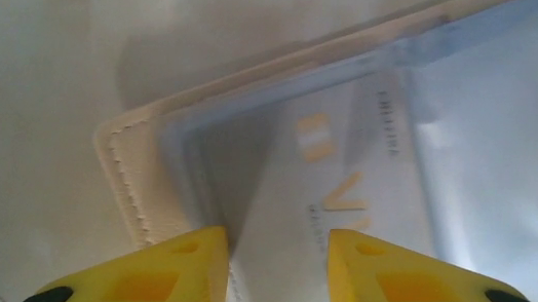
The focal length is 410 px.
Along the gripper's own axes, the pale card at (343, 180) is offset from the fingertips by 18 mm to the right, 5 mm up and 20 mm forward.
